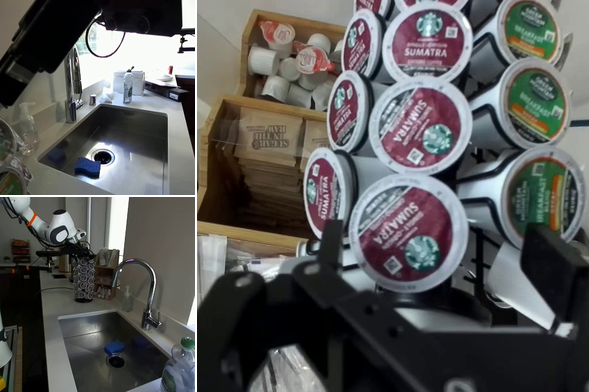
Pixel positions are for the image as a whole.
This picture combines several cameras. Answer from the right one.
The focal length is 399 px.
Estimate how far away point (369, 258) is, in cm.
18.5
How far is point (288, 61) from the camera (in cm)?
47.3
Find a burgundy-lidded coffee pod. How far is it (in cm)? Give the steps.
Pixel: (408, 235)
Opposite edges: (408, 174), (408, 293)
Size in the image = 293 - 174 = 119 px
Real size: about 5.2 cm
Depth = focal length * real size / size in the image = 399 * 5.2 / 119 = 17.4 cm
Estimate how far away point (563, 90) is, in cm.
19.3
